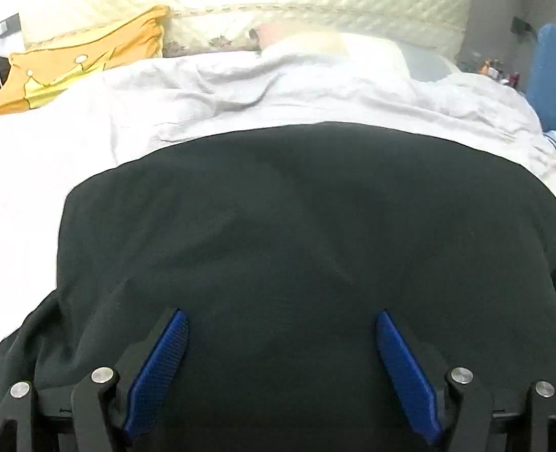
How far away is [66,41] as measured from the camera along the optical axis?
0.751 meters

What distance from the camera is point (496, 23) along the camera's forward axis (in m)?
0.902

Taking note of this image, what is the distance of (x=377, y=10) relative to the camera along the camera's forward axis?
87.8cm

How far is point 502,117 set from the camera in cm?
63.2

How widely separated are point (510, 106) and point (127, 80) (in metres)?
0.996

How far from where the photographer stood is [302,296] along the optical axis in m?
0.121

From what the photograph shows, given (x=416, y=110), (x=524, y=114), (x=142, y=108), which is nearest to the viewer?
(x=142, y=108)

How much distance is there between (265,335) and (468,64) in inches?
57.64

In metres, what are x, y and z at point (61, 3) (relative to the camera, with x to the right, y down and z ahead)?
(-0.755, -0.778, 0.682)

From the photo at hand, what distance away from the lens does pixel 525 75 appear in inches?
37.78

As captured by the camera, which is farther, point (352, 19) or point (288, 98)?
point (352, 19)

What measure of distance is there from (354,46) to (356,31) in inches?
11.32

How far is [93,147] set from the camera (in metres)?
0.435

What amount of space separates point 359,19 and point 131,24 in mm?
761

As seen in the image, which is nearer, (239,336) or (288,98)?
(239,336)

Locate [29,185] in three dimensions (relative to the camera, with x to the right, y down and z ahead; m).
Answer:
(-0.404, -0.067, 0.389)

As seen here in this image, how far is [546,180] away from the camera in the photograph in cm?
47.8

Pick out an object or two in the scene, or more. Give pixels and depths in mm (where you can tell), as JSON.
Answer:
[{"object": "dark garment", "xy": [312, 233], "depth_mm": 136}, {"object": "pale bedsheet", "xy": [6, 211]}, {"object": "yellow pillow", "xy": [83, 58], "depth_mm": 716}]
